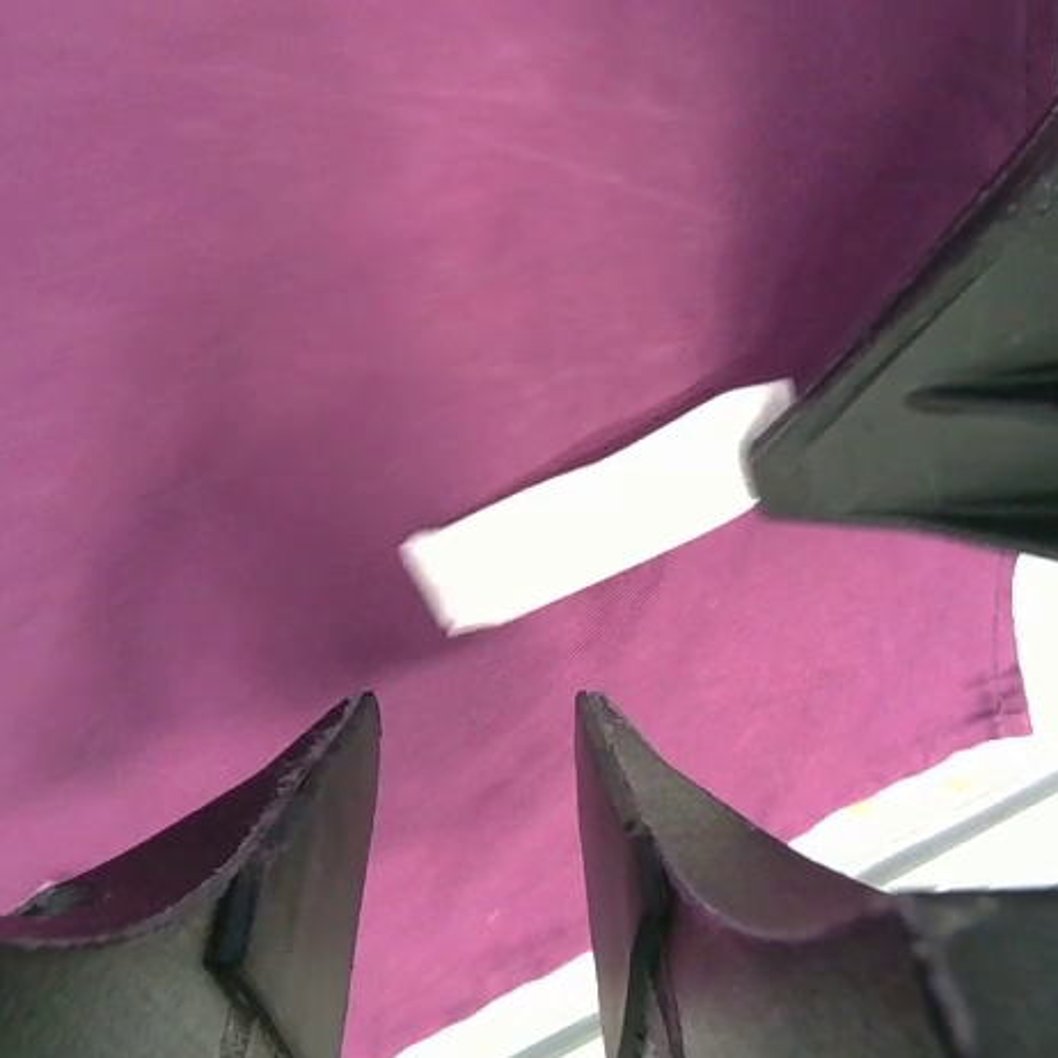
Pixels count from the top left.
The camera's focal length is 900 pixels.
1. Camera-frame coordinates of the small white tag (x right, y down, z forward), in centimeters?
0.6, -0.4, 15.9
